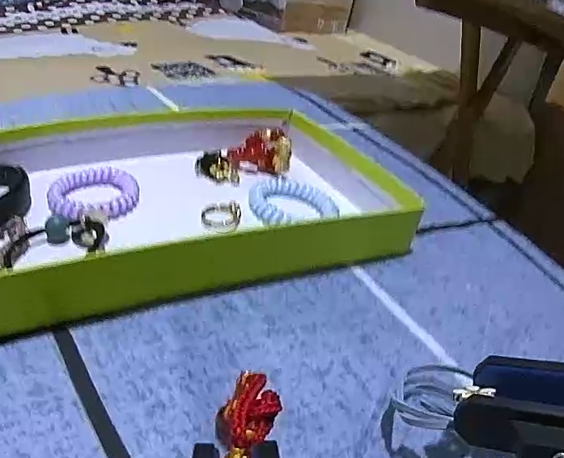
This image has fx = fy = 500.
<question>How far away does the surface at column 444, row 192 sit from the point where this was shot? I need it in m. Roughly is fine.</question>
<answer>0.39</answer>
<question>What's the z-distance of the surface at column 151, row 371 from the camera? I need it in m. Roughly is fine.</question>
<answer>0.18</answer>
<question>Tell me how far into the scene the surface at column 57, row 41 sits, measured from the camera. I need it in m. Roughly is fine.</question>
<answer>0.92</answer>
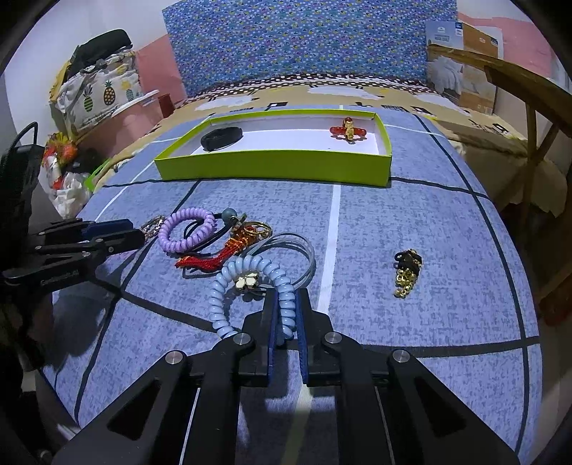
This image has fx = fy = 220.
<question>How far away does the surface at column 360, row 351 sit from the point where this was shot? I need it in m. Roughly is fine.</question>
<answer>0.07</answer>
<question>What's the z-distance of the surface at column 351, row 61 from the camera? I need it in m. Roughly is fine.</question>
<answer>0.98</answer>
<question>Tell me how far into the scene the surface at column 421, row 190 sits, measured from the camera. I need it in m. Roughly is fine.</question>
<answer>0.18</answer>
